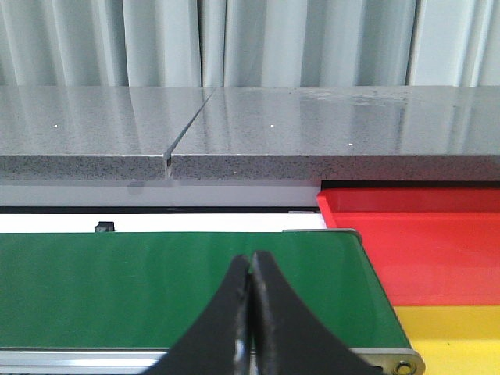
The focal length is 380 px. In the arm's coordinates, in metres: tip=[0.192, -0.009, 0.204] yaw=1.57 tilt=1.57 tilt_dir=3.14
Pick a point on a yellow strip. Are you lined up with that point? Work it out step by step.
Yellow strip: pixel (455, 339)
Where the gripper would land if lowered straight down: below the image
Offset right in the image ~ 0.176 m
Offset up in the image ~ 0.175 m
Image right, in the arm's axes = (cos(yaw), sin(yaw)) = (cos(1.57), sin(1.57)) = (0.001, 1.000)
Image up, in the arm's axes = (-sin(yaw), cos(yaw)) = (-1.000, 0.001)
Move = offset right * image right + offset up * image up = 0.176 * (0.001, 1.000) + 0.175 * (-1.000, 0.001) = (-0.175, 0.176) m
Goal = tip + move = (0.192, -0.009) + (-0.175, 0.176) = (0.017, 0.167) m
Distance to move = sqrt((-0.175)**2 + 0.176**2) = 0.248 m
Lined up (within 0.02 m)? 0.248 >= 0.02, so no
